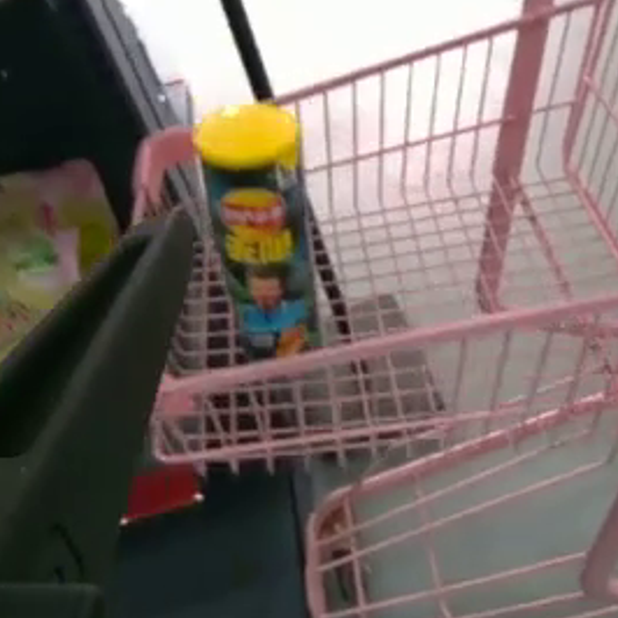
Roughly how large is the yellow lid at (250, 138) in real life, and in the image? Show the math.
True size ≈ 6.8 cm
Endpoints: (193, 138), (298, 138)
Size in the image = 298 - 193 = 105 px
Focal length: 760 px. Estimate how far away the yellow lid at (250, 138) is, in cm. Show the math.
Distance from the camera = focal length · true size / size in the image = 760 · 6.8 / 105 = 49.2 cm
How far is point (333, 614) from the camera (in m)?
0.953
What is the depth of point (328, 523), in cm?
108.7
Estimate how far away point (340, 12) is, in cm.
245.6
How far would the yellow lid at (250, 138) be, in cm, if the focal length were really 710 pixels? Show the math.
Distance from the camera = focal length · true size / size in the image = 710 · 6.8 / 105 = 46.0 cm
